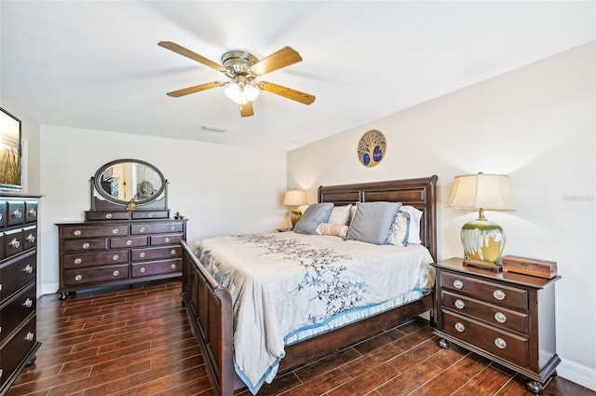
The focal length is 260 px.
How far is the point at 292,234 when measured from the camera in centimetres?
364

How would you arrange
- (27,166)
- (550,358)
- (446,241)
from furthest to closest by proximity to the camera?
1. (27,166)
2. (446,241)
3. (550,358)

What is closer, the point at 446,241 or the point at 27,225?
the point at 27,225

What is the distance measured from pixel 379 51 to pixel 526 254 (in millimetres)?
2013

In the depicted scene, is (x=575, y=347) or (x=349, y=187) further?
(x=349, y=187)

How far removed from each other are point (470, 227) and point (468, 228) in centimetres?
2

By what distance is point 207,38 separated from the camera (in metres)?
1.72

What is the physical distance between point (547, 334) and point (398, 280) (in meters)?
1.01

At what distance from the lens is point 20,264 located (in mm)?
1827

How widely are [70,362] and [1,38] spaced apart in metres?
2.35

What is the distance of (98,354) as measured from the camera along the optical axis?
2.15 m

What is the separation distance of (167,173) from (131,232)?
3.68 ft

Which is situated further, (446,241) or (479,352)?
(446,241)

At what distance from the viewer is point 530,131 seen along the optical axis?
2.13 metres

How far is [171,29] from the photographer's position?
5.35 ft

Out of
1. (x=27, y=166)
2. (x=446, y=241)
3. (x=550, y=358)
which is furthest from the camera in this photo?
(x=27, y=166)

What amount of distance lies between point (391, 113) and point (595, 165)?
1.90m

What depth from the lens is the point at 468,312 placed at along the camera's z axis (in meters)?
2.09

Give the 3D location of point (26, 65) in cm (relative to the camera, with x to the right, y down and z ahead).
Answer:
(-211, -103, 202)

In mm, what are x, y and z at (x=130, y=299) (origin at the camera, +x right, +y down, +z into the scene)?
(-2161, 1312, 3369)

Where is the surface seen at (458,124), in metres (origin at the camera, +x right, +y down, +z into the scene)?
(1.62, -0.74, 2.62)

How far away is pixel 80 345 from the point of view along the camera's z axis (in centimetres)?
229

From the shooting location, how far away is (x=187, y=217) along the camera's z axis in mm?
4535
